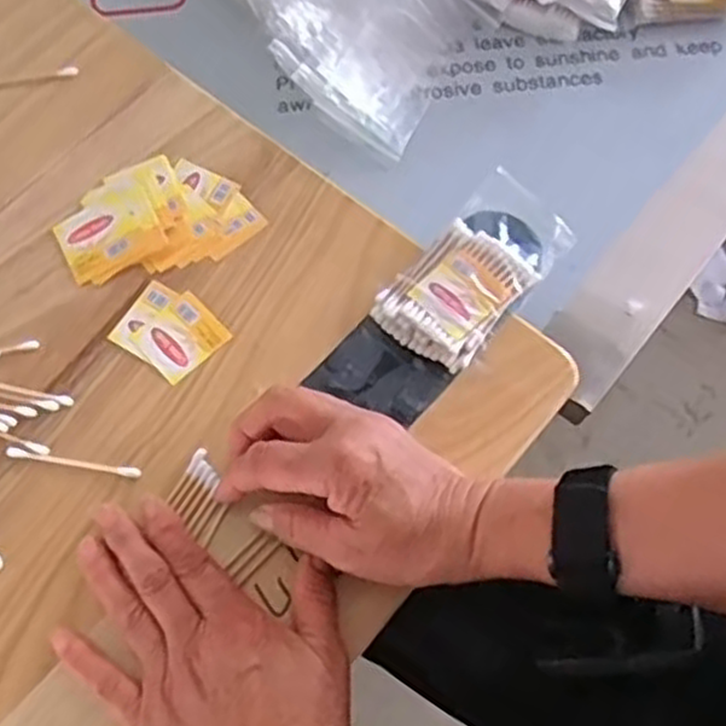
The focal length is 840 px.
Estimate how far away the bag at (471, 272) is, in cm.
47.6
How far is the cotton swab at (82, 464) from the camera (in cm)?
43.9
